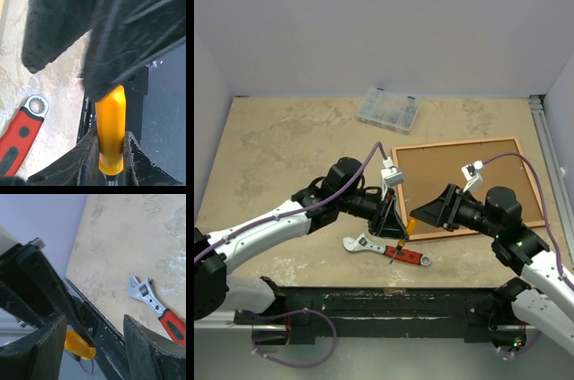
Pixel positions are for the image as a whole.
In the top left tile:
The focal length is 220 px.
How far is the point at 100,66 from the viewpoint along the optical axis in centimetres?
9.1

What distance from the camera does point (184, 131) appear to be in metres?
0.487

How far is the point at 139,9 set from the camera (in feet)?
0.310

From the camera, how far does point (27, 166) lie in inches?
11.55

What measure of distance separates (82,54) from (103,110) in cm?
28.7

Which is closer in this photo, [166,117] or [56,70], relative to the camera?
[56,70]

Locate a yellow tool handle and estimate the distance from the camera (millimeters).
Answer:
[110,113], 111 millimeters

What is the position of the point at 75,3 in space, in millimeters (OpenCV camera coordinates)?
(-11, -55, 142)

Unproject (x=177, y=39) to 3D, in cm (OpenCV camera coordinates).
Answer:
(4.2, -2.7, 10.7)

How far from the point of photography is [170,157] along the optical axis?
44.1 cm

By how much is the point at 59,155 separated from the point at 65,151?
0.011 meters

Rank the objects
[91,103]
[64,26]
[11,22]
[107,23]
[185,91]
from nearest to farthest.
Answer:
[107,23]
[64,26]
[11,22]
[91,103]
[185,91]

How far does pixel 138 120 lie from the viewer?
1.367 feet

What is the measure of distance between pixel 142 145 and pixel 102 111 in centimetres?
32.0

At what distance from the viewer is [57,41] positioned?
0.468ft

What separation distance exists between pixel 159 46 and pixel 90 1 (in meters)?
0.066

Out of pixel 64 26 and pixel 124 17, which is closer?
pixel 124 17

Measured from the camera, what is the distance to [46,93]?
334 mm

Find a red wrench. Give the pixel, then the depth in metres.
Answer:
(12, 146), 0.275 metres
